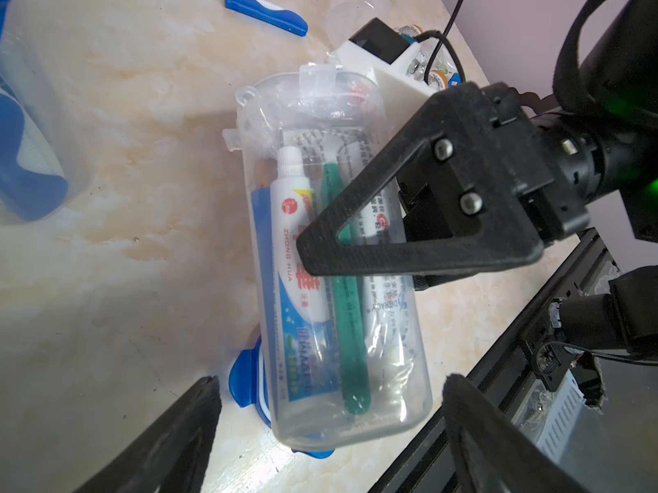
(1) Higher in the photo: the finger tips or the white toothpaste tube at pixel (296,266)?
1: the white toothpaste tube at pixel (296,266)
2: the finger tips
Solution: 1
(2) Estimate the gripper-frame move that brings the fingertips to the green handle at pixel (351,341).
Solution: 8 mm to the right; 9 mm up; 12 mm forward.
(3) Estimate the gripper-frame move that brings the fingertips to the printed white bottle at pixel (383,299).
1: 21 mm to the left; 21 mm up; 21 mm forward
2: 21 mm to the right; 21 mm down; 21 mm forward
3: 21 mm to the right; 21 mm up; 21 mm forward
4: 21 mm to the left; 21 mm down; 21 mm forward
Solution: 3
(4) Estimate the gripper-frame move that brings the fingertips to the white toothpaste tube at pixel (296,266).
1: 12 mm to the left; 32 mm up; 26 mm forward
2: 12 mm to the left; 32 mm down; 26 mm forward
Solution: 1
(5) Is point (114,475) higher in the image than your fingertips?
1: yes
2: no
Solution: 2
